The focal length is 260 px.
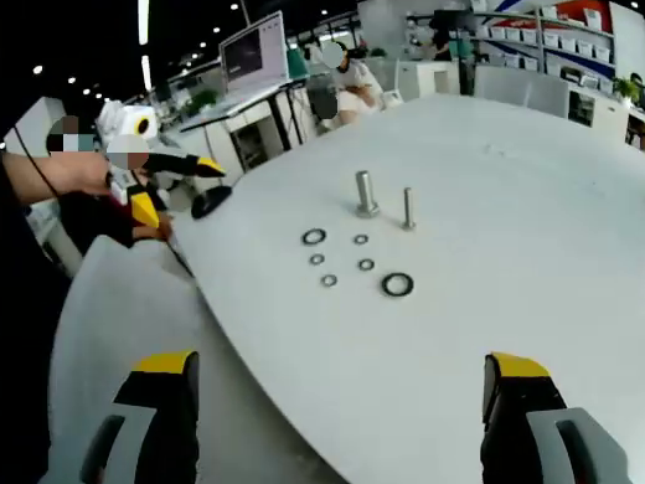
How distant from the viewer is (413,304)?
0.834 ft

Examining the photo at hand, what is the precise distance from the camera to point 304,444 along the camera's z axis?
0.562 feet

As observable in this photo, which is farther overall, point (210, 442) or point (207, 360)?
point (207, 360)

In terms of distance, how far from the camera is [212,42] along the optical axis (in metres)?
3.255

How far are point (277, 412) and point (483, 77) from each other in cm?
126.4

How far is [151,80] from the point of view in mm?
3035

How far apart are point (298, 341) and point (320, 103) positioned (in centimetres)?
229.4

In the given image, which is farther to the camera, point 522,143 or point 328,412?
point 522,143

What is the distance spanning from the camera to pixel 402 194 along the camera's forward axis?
16.17 inches

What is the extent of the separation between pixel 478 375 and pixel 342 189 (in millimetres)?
368

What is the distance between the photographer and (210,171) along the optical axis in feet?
1.155

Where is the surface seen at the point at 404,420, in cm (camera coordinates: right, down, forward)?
(6.6, 14.4, 17.0)

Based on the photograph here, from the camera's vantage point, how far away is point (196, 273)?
37.9 centimetres

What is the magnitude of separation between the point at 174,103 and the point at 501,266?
15.095 ft

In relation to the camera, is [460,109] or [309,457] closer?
[309,457]

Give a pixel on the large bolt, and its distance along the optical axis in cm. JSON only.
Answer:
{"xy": [366, 194], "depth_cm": 34.4}

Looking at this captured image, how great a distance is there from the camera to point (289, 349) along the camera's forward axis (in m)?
0.250

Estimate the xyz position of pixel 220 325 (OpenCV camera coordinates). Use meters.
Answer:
(-0.125, 0.101, 0.292)
